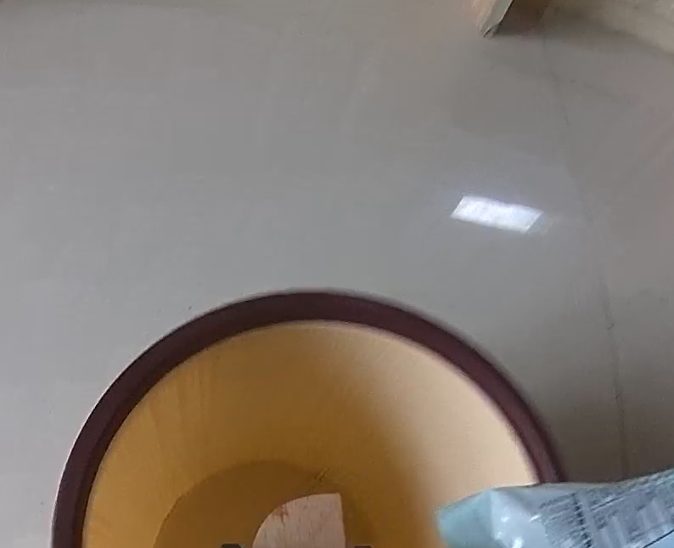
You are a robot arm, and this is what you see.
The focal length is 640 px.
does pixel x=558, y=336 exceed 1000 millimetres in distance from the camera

no

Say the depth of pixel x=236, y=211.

about 629 millimetres

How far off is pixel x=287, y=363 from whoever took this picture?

about 350 millimetres

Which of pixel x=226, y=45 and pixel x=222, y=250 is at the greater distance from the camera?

pixel x=226, y=45

